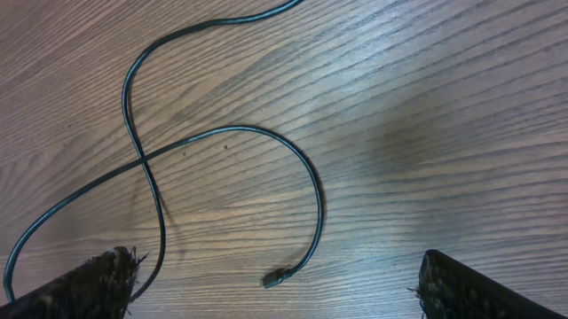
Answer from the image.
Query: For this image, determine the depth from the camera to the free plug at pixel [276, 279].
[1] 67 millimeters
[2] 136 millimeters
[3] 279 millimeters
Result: [3] 279 millimeters
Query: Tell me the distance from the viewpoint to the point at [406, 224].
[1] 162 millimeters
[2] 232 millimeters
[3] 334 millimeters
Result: [2] 232 millimeters
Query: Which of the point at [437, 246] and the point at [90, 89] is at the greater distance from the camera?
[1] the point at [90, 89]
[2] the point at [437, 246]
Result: [1] the point at [90, 89]
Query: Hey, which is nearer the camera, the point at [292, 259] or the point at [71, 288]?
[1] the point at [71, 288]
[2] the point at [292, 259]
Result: [1] the point at [71, 288]
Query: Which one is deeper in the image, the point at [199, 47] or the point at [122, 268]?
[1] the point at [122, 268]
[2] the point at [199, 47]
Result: [2] the point at [199, 47]
